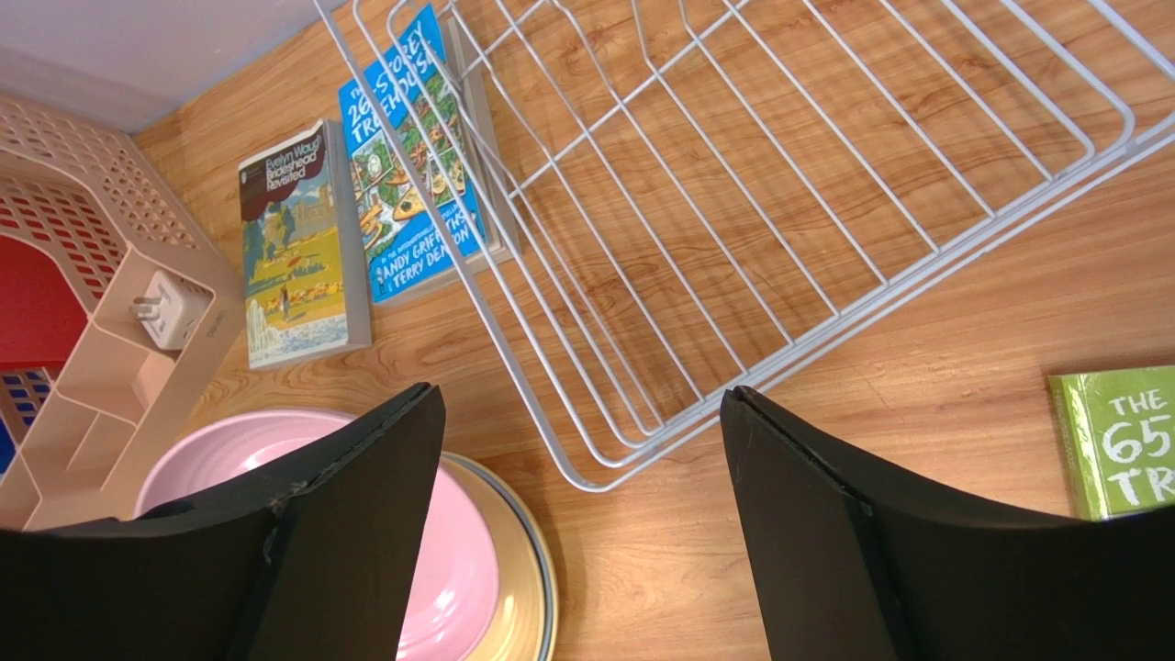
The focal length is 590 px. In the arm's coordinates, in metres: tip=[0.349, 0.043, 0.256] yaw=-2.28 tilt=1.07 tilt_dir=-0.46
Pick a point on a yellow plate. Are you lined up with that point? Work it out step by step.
Yellow plate: pixel (520, 531)
Spot straight below the gripper: (742, 402)
Error right in the picture ≈ -0.140 m
Error up in the picture ≈ -0.082 m
Picture right, in the arm's axes = (cos(yaw), sin(yaw)) = (cos(-2.28), sin(-2.28)) = (-0.651, -0.759)
Picture up, in the arm's axes = (-sin(yaw), cos(yaw)) = (0.759, -0.651)
Move = error right * picture right + error up * picture up = -0.140 * (-0.651, -0.759) + (-0.082) * (0.759, -0.651) = (0.029, 0.160) m
New position = tip + move = (0.349, 0.043) + (0.029, 0.160) = (0.378, 0.203) m
Length of the move = sqrt(0.029^2 + 0.160^2) = 0.163 m
Lined up (within 0.02 m)? 0.163 >= 0.02, so no
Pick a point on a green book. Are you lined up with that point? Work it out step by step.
Green book: pixel (1115, 409)
Spot straight below the gripper: (742, 402)
Error right in the picture ≈ 0.174 m
Error up in the picture ≈ -0.005 m
Picture right, in the arm's axes = (cos(yaw), sin(yaw)) = (cos(-2.28), sin(-2.28)) = (-0.651, -0.759)
Picture up, in the arm's axes = (-sin(yaw), cos(yaw)) = (0.759, -0.651)
Move = error right * picture right + error up * picture up = 0.174 * (-0.651, -0.759) + (-0.005) * (0.759, -0.651) = (-0.117, -0.129) m
New position = tip + move = (0.349, 0.043) + (-0.117, -0.129) = (0.232, -0.086) m
Length of the move = sqrt((-0.117)^2 + (-0.129)^2) = 0.174 m
Lined up (within 0.02 m)? 0.174 >= 0.02, so no
